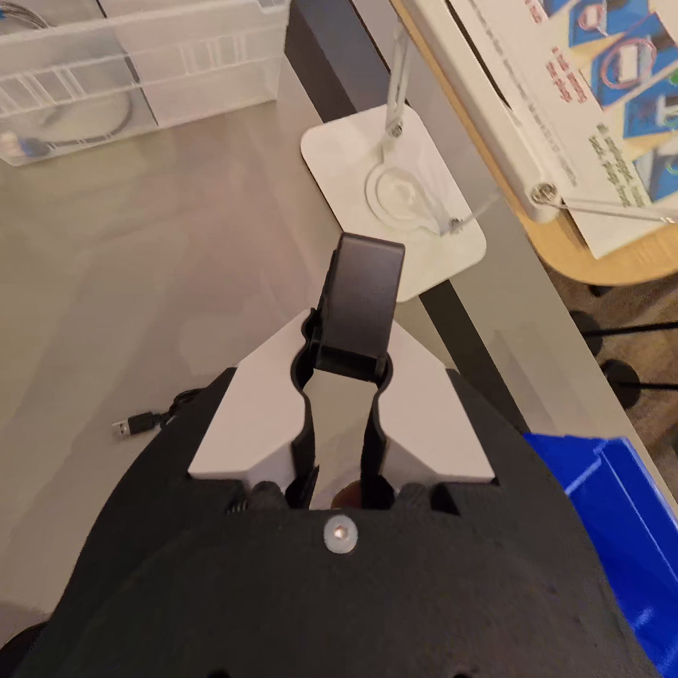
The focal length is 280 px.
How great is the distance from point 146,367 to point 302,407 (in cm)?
25.3

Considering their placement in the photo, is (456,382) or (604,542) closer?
(456,382)

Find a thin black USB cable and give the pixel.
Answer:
(143, 422)

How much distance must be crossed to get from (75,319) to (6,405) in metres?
0.086

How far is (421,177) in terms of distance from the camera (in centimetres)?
34.9

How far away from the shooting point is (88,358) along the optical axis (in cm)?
25.7

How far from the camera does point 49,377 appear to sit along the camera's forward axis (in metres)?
0.249

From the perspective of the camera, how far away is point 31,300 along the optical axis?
0.253 meters

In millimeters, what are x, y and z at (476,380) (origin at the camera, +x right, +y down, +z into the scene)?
(164, 49, 339)

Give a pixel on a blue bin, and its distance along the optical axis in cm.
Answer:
(623,543), 30.1 cm

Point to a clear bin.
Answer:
(139,73)

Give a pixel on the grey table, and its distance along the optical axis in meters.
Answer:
[128, 275], 0.273 meters

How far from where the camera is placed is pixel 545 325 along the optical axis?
0.370m

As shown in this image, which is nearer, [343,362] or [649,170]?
[343,362]

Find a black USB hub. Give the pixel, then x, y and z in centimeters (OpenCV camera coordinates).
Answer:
(361, 293), at (0.7, -1.4, 8.6)

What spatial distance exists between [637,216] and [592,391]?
0.307 meters

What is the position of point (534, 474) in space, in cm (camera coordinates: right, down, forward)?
(4.4, 3.0, 6.4)

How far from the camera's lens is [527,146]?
15.9 centimetres

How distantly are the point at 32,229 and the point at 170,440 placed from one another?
0.329 m

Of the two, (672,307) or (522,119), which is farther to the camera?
(672,307)

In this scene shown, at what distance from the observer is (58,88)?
0.220m

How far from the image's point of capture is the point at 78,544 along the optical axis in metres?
0.239
